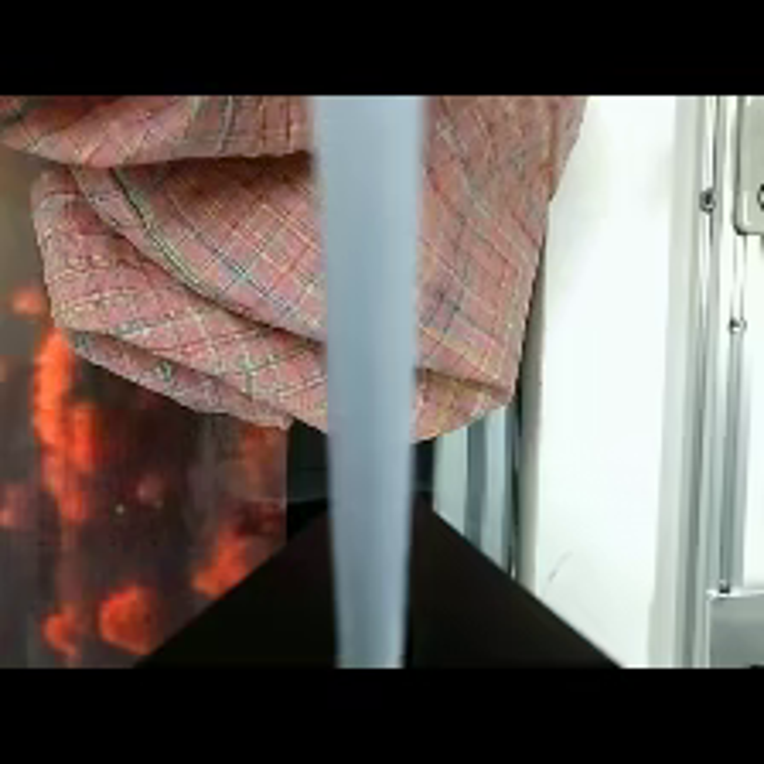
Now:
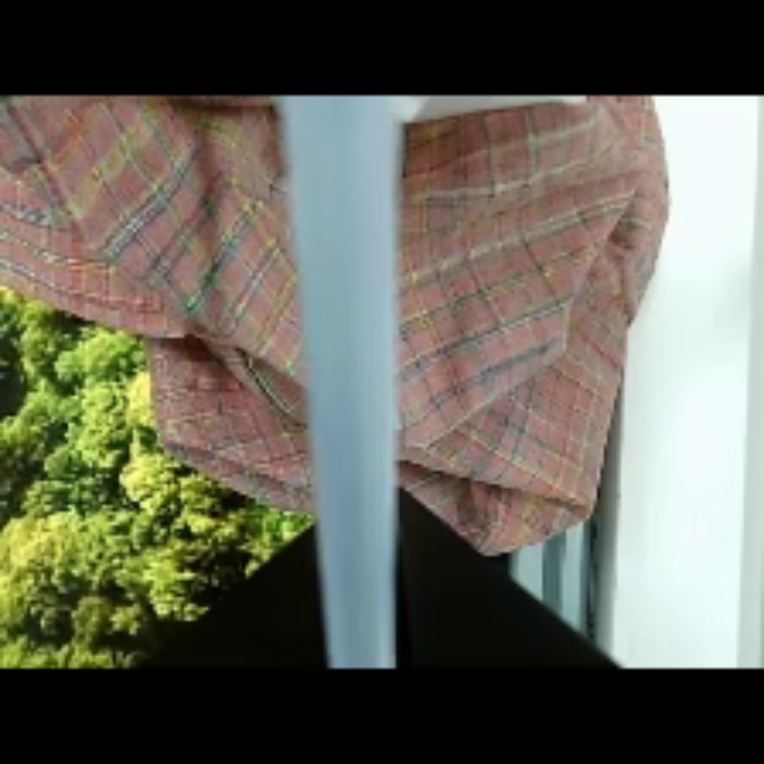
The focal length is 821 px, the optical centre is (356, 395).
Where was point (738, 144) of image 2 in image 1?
out of view
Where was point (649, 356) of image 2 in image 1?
[574, 219]
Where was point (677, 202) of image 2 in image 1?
hidden
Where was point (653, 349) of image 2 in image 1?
[578, 211]
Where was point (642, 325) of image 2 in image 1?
[568, 186]
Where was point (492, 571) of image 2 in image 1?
on the gripper
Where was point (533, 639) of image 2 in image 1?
on the gripper
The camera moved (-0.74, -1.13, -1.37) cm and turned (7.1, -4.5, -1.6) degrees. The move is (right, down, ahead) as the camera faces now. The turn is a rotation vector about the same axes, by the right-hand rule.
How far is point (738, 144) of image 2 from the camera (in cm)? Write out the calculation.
In image 1: out of view, so can't triangulate
Depth ≈ 36.2 cm
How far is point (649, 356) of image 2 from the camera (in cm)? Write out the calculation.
In image 1: (574, 219)
Lens distortion: small
With the camera's turn undone = (574, 219) rotated by (-7.1, 4.5, 1.6) degrees = (643, 327)
Disparity in y = 327 - 356 = -29 px
Pixels from centre = 327 - 395 = -68 px
Depth = (focal length · move down - pixels from centre · move ahead) / disparity = (821 · (-1.13) - (-68) · (-1.37)) / (-29) = (-927.73 - 93.16) / (-29) = -1020.89 / (-29) = 35.2 cm
